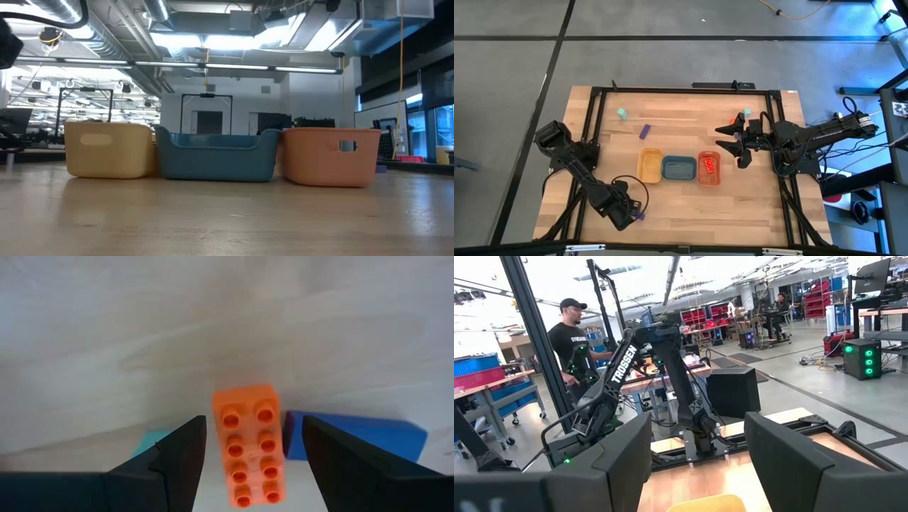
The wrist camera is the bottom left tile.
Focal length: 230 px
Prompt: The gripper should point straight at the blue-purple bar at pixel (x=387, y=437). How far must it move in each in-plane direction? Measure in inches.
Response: right 3.9 in / down 1.2 in

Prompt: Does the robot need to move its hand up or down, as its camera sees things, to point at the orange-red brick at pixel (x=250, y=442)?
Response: down

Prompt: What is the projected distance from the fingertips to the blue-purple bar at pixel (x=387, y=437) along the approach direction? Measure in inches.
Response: roughly 1.6 in

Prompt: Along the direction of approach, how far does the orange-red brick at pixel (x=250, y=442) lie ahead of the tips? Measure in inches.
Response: roughly 0.5 in

